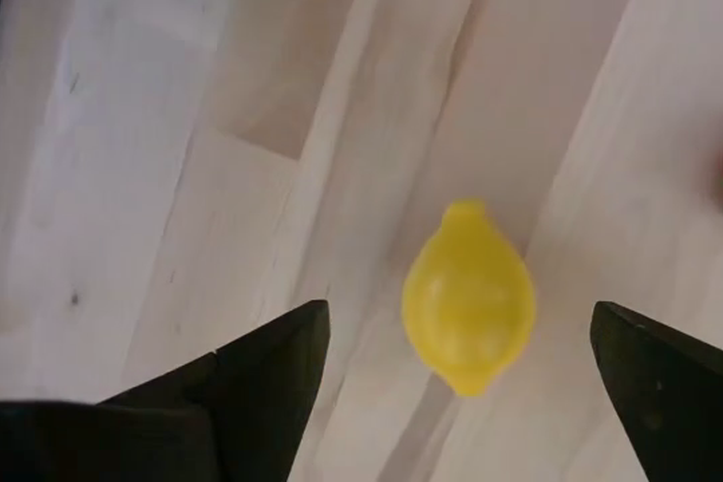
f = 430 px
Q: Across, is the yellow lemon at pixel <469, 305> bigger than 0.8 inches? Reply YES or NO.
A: YES
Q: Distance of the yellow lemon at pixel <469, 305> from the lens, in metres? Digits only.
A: 0.125
